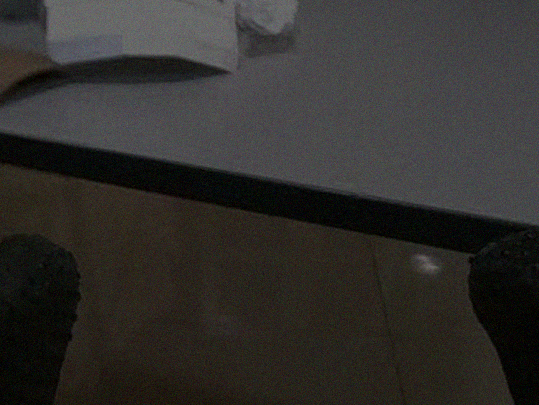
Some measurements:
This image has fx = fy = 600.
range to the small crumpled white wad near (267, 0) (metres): 0.331
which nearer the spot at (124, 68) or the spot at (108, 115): spot at (108, 115)
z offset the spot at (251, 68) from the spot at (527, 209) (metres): 0.096
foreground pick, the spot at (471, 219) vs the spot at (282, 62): spot at (471, 219)
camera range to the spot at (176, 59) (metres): 0.316
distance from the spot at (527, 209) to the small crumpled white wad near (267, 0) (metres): 0.185
